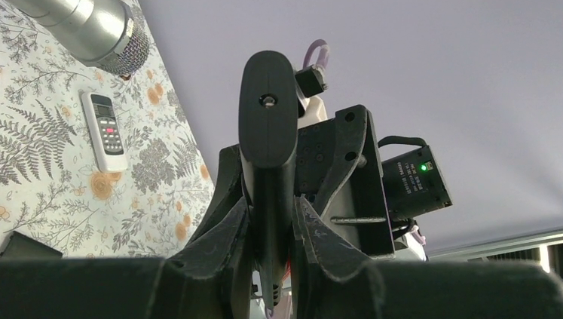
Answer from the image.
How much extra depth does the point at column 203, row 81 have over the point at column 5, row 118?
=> 44.9 cm
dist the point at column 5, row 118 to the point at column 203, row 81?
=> 49.3 cm
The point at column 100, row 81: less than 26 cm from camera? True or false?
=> false
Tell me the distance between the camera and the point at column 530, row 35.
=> 69.8 cm
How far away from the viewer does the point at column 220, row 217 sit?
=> 21.6 cm
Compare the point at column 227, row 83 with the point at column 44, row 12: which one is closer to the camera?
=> the point at column 44, row 12
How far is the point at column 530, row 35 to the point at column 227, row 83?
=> 69.3 cm
